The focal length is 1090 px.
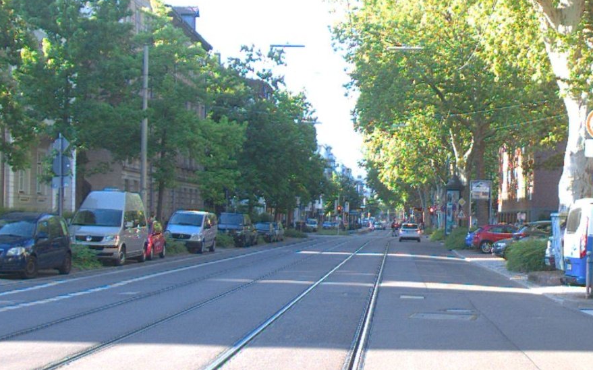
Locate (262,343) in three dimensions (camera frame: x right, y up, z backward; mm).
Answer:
(-416, -1882, -13683)

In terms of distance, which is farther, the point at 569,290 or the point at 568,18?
the point at 568,18

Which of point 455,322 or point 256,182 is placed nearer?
point 455,322

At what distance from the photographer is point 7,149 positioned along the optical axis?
42.0m

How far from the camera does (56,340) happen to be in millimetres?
13893

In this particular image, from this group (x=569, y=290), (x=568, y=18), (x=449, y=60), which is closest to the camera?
(x=569, y=290)

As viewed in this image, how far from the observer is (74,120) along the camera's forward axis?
34.4m

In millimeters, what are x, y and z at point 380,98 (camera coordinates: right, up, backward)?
(4908, 4835, -63795)

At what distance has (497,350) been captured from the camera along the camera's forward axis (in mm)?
12772

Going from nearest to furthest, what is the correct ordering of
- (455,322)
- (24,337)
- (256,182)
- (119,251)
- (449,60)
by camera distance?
(24,337) < (455,322) < (119,251) < (449,60) < (256,182)

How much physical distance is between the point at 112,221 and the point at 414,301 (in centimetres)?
1876

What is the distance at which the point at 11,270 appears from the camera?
1107 inches

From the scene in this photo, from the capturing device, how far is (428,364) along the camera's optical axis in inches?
454

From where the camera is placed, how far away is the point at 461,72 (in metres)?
62.2

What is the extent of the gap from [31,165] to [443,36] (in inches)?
1161

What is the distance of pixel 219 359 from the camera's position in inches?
477

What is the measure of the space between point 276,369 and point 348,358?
4.57 ft

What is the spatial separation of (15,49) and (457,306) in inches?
943

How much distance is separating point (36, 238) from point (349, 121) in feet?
152

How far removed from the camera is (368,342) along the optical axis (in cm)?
1379

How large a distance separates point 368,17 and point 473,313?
159ft

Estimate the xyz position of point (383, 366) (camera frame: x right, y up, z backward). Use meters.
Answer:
(0.92, -1.84, -11.51)

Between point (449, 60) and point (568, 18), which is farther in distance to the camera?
point (449, 60)
